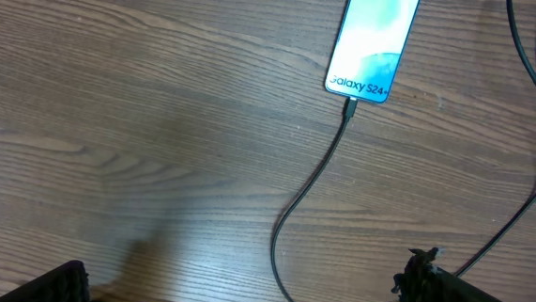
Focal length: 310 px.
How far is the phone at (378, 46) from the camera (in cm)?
35.3
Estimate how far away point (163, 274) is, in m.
0.40
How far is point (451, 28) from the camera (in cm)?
34.2
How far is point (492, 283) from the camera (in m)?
0.41
